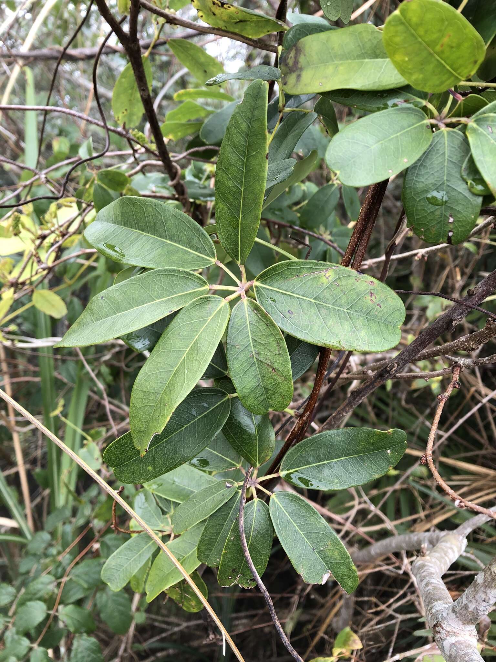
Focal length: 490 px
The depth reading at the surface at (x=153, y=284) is 28cm.
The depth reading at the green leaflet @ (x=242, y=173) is 26cm.
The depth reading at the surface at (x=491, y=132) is 24cm.
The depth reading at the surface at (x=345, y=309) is 26cm.
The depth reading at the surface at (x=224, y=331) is 28cm.
